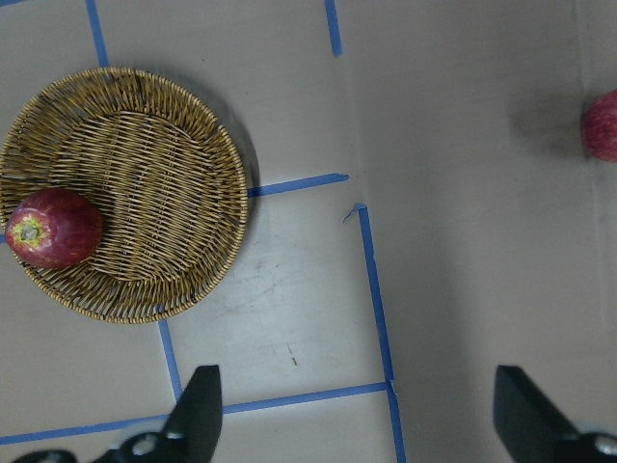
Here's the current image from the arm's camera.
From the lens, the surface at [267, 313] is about 491 mm away.
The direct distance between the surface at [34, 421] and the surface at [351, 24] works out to 562 mm.
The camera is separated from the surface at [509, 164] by 459 mm.
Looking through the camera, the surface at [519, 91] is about 447 mm away.
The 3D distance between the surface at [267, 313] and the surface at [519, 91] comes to 346 mm.
